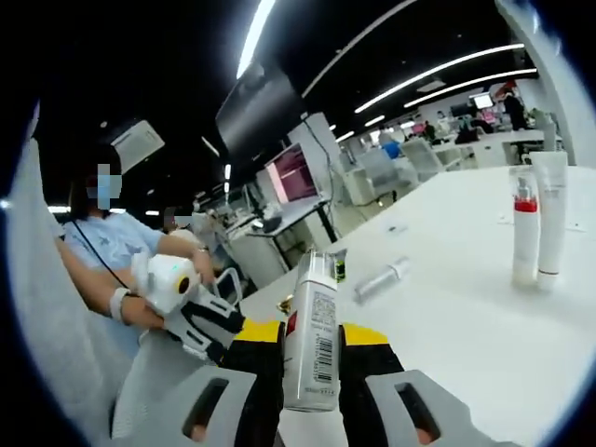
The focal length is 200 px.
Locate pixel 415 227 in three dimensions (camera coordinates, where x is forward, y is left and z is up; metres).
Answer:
(0.493, -0.291, 0.016)

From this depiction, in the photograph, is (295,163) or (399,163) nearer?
(295,163)

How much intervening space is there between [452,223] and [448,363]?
1.246 ft

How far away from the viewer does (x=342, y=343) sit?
3.29 inches

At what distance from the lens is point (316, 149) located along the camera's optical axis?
4466mm

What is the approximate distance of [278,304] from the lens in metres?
0.443

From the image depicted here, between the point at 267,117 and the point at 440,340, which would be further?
the point at 267,117

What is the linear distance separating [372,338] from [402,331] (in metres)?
0.195

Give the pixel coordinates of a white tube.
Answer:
(551, 216)

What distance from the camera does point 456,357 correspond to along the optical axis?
5.78 inches

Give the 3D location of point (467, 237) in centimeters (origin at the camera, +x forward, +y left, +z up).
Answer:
(33.2, -34.1, -0.9)

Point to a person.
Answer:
(102, 251)

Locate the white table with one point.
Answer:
(466, 345)

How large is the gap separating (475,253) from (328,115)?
5359 millimetres

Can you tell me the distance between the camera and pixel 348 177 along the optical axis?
3445 mm

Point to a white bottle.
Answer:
(314, 298)

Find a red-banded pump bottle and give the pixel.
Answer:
(525, 233)

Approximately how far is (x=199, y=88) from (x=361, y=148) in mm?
4224

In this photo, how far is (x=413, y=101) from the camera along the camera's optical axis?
3.796 metres

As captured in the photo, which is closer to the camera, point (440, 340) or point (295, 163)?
point (440, 340)

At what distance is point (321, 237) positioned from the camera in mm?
2143

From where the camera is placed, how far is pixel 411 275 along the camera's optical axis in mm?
333
